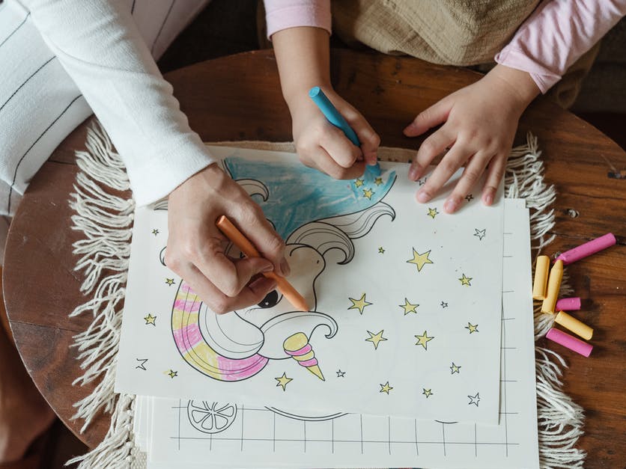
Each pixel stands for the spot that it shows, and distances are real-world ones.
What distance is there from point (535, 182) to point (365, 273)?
0.21m

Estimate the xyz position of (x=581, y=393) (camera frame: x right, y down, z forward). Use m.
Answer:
(0.25, 0.15, 0.61)

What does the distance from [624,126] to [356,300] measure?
0.91m

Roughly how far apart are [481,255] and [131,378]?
1.17 ft

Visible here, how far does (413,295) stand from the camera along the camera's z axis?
0.63 metres

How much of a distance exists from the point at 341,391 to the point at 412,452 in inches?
3.2

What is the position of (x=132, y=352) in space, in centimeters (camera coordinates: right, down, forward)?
(-17, 11, 60)

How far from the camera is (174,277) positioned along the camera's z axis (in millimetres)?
624

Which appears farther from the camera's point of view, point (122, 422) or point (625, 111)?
point (625, 111)

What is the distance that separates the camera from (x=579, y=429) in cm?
60

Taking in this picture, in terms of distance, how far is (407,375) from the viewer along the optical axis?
1.99 feet

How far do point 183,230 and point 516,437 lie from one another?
0.36m

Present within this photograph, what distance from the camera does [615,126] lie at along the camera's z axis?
1.28 metres

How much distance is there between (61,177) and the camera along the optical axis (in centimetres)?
65

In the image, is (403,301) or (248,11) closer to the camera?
(403,301)

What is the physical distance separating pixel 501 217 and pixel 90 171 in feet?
1.39

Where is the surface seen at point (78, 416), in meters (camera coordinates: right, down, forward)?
(-0.21, 0.17, 0.58)

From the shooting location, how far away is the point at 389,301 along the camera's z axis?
2.06 ft

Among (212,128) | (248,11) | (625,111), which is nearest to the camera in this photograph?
(212,128)

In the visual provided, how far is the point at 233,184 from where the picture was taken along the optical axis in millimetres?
615

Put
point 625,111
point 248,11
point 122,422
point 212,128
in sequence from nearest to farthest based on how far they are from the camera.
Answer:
point 122,422
point 212,128
point 248,11
point 625,111

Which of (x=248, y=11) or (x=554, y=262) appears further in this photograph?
(x=248, y=11)

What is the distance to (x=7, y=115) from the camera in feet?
2.12
